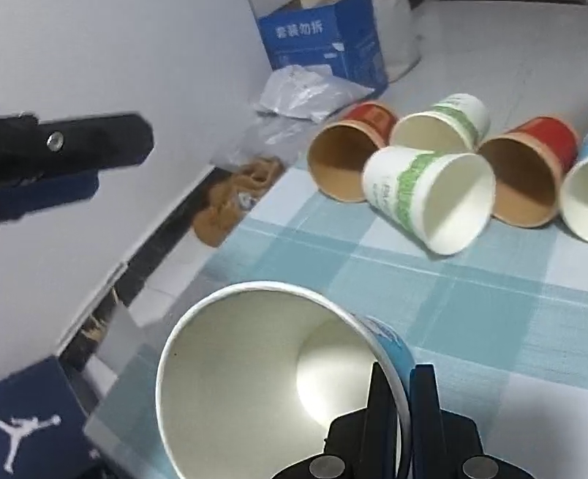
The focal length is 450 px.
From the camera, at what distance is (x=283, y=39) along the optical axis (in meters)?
1.077

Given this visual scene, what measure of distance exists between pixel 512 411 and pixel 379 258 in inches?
5.29

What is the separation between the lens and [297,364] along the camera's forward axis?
0.166 m

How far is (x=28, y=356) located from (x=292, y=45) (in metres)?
0.932

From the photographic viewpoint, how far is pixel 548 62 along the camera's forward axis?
43.68 inches

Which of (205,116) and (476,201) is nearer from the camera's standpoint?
(476,201)

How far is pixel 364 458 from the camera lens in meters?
0.083

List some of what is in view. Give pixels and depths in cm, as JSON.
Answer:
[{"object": "blue paper cup", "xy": [276, 374], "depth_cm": 16.3}]

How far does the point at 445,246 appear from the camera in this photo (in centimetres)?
27.0

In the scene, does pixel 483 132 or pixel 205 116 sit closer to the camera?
pixel 483 132

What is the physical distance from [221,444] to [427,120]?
0.804ft

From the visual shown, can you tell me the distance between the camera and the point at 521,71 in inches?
43.78

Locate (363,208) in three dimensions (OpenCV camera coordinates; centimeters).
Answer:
(5.2, -2.3, 33.1)

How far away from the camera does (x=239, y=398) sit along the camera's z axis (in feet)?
0.500

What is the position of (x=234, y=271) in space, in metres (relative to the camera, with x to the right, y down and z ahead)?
(-0.044, 0.023, 0.326)

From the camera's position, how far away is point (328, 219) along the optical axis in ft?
1.096

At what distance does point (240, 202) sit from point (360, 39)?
1.818 feet

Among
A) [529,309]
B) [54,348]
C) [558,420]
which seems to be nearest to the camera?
[558,420]
